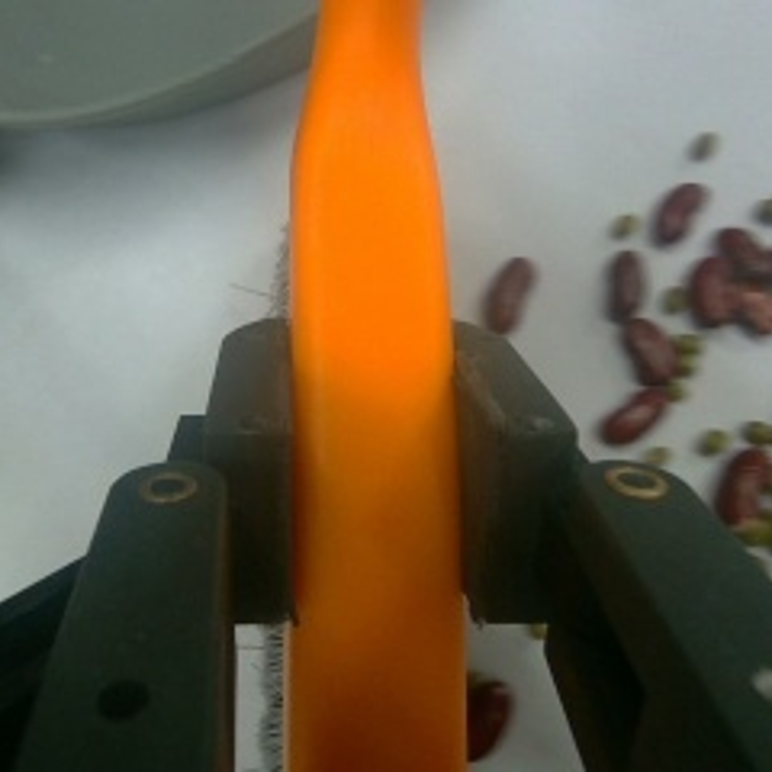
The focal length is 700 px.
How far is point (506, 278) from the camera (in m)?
0.154
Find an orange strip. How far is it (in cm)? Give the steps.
Position in the image: (377, 638)
Opposite edges: (294, 386), (451, 386)
Size in pixels = 451 - 294 = 157 px
True size ≈ 1.9 cm
Depth = focal length × true size / size in pixels = 700 × 1.9 / 157 = 8.5 cm
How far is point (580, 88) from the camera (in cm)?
16.3
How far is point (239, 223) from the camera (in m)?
0.176
